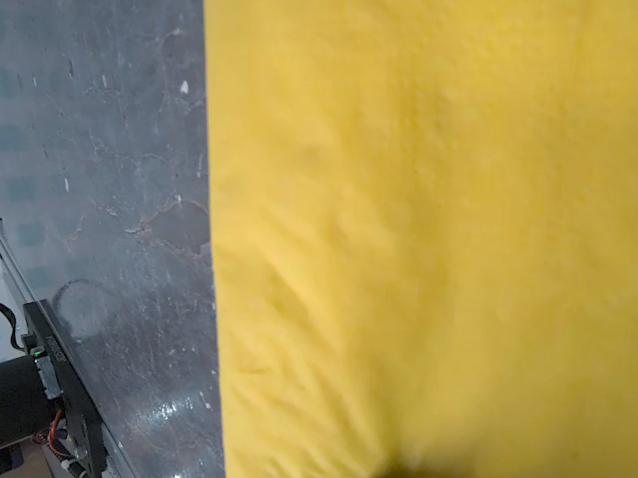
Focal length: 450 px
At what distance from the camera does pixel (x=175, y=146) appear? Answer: 15.0 cm, roughly.
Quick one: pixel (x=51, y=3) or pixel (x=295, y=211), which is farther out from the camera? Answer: Probably pixel (x=51, y=3).
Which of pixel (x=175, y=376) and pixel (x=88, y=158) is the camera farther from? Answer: Pixel (x=88, y=158) is more distant.
